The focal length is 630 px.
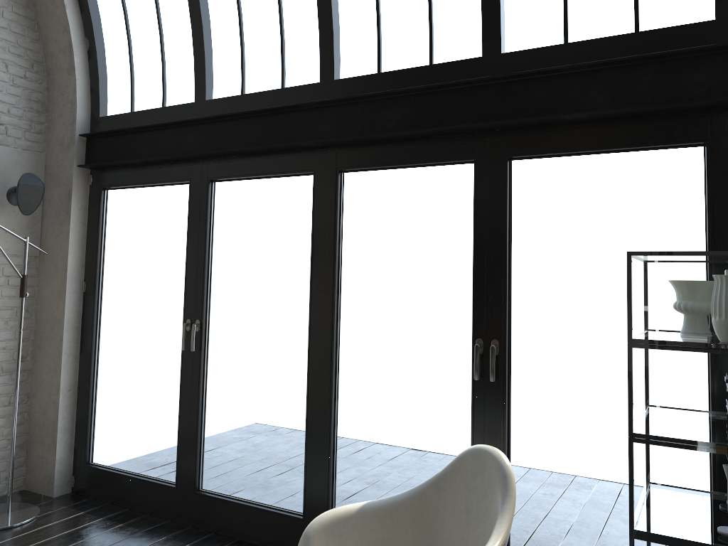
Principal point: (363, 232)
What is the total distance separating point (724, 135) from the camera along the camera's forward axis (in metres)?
2.74

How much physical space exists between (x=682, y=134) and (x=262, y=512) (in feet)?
10.1

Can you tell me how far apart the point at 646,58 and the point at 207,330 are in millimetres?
3007

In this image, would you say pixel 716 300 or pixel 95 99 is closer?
pixel 716 300

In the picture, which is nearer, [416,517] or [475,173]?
[416,517]

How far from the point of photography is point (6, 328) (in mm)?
4557

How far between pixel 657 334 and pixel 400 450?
420cm

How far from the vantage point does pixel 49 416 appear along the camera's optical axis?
15.0 feet

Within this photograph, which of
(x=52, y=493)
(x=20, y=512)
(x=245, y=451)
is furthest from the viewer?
(x=245, y=451)

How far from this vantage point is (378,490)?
481 cm

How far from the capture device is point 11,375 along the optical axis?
15.0 feet

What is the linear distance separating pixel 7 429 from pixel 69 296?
104 centimetres

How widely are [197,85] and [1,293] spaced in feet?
6.81

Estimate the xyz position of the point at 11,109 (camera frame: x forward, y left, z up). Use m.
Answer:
(4.60, 2.58, 0.89)

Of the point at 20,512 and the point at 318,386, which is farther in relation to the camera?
the point at 20,512

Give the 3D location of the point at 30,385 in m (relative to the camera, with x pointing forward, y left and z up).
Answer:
(4.71, 2.50, -1.15)

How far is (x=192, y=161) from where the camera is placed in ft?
14.1

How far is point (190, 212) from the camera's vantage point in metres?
4.24

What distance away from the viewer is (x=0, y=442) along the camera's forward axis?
450 centimetres

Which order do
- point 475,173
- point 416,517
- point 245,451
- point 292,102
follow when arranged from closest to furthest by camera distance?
1. point 416,517
2. point 475,173
3. point 292,102
4. point 245,451

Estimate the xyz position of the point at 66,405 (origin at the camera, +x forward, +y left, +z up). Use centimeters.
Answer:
(458, 217, -126)

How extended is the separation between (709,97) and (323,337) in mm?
2298

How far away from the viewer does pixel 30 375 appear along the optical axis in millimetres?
4715
